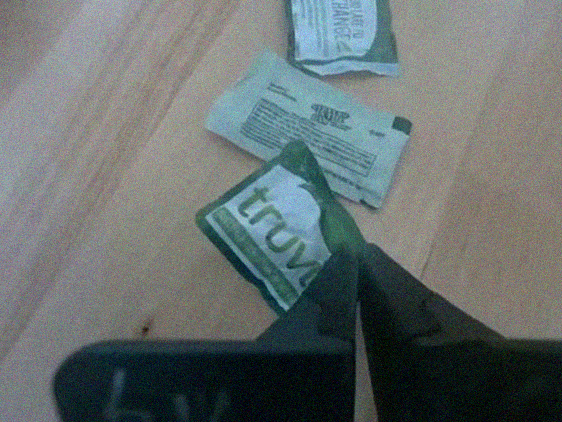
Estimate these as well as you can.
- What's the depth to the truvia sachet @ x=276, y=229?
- about 109 millimetres
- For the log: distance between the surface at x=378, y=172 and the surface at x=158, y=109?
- about 71 millimetres
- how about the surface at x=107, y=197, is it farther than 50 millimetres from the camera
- yes
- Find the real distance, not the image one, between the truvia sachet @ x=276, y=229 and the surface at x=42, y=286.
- about 66 millimetres
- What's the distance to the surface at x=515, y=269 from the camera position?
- about 108 millimetres
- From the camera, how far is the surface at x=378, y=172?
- about 114 millimetres
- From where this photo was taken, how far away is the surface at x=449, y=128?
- about 120 millimetres
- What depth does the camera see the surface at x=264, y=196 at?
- about 112 millimetres
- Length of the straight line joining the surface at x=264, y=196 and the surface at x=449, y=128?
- about 65 millimetres
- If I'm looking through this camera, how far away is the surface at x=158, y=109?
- about 122 millimetres
